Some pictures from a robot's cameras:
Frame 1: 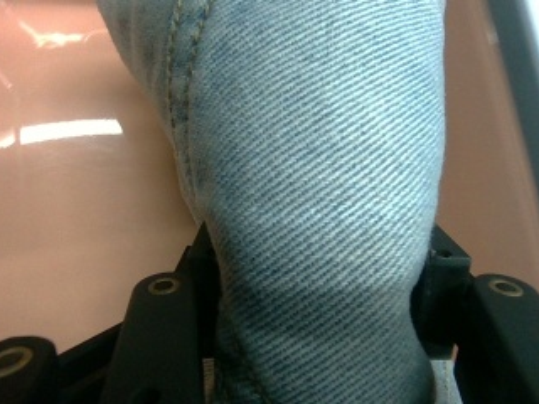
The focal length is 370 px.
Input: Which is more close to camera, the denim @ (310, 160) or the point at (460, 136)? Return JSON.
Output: {"estimate": "denim @ (310, 160)"}
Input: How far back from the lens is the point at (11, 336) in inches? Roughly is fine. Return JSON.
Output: {"estimate_in": 5}
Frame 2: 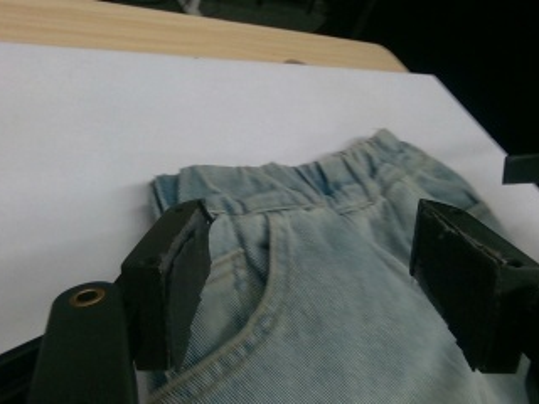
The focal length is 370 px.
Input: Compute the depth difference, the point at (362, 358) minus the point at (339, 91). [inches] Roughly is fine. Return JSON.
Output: {"estimate_in": -8}
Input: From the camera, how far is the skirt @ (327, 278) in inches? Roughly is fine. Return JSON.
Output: {"estimate_in": 7}
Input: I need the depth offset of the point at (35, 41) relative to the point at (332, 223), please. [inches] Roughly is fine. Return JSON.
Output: {"estimate_in": 3}
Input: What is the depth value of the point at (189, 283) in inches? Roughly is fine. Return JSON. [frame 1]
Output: {"estimate_in": 3}
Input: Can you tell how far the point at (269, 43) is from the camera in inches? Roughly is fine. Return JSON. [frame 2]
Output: {"estimate_in": 17}
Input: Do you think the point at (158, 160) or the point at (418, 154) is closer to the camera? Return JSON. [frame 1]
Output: {"estimate": "point at (418, 154)"}
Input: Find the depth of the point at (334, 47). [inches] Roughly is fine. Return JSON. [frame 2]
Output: {"estimate_in": 19}
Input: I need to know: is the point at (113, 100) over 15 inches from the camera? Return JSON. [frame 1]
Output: {"estimate": false}
